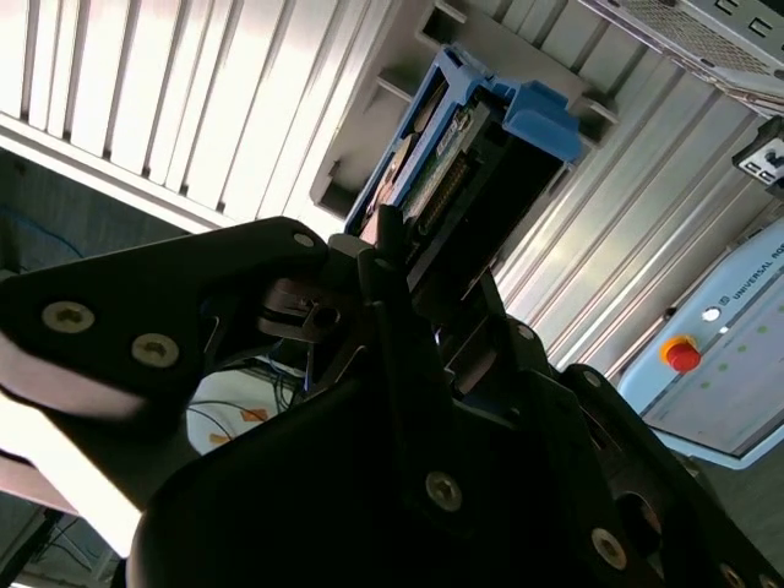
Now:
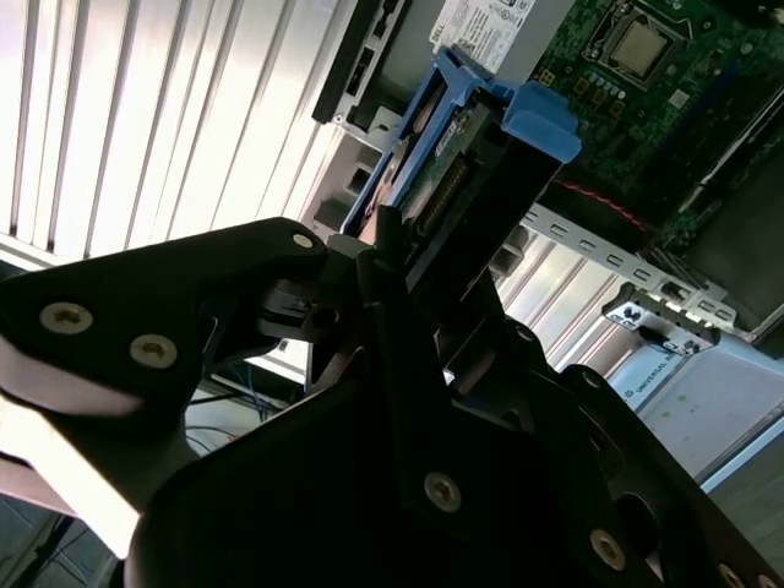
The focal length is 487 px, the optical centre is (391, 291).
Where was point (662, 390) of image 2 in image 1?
[761, 298]
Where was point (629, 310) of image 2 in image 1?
[773, 152]
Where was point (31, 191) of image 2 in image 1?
[45, 62]
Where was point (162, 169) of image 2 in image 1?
[198, 30]
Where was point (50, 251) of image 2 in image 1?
[67, 140]
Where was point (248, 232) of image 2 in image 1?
on the gripper
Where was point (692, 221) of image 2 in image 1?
out of view
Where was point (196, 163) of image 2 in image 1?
[238, 22]
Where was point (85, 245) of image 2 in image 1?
[106, 132]
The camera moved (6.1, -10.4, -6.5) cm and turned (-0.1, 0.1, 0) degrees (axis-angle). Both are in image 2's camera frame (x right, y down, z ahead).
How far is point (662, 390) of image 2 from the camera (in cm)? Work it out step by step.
In image 1: (761, 298)
Lens distortion: small
Corrected for the turn = (761, 298) rotated by (0.1, -0.1, 0) degrees = (760, 297)
Shift in x = 760 − 662 = 98 px
Pixels from centre = 760 − 391 = 369 px
Depth = (focal length × move right − pixels from centre × move ahead) ÷ shift = (487 × 6.1 − 369 × (-6.5)) ÷ 98 = (2970.7 − (-2398.5)) ÷ 98 = 5369.2 ÷ 98 = 54.8 cm
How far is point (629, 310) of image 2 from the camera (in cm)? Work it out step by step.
In image 1: (773, 152)
Lens distortion: small
Corrected for the turn = (773, 152) rotated by (0.1, -0.1, 0) degrees = (772, 151)
Shift in y = 151 − 310 = -159 px
Pixels from centre = 151 − 291 = -140 px
Depth = (focal length × move down − pixels from centre × move ahead) ÷ shift = (487 × (-10.4) − (-140) × (-6.5)) ÷ (-159) = (-5064.8 − 910) ÷ (-159) = -5974.8 ÷ (-159) = 37.6 cm
